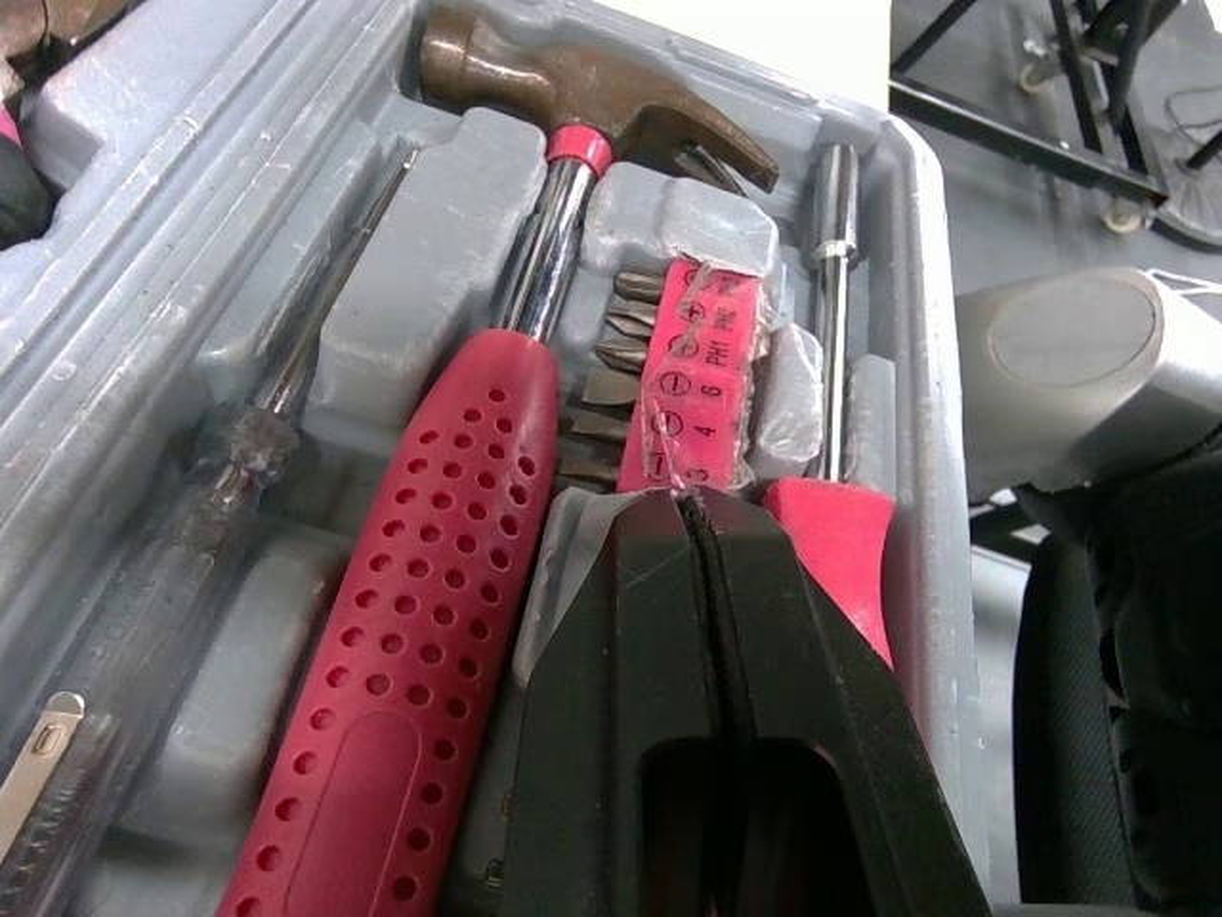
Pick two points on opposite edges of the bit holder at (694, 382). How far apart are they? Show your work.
Real size ~ 1.8 cm
Edges: (643, 371), (749, 394)
Size in the image = sqrt((749 - 643)**2 + (394 - 371)**2) = 108 px
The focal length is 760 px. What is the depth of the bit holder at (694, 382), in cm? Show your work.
Depth = focal length * real size / size in the image = 760 * 1.8 / 108 = 12.7 cm
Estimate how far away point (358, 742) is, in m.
0.087
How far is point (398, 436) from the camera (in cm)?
11.5
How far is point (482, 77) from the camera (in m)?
0.147
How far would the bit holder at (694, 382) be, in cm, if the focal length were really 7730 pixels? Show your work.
Depth = focal length * real size / size in the image = 7730 * 1.8 / 108 = 128.8 cm
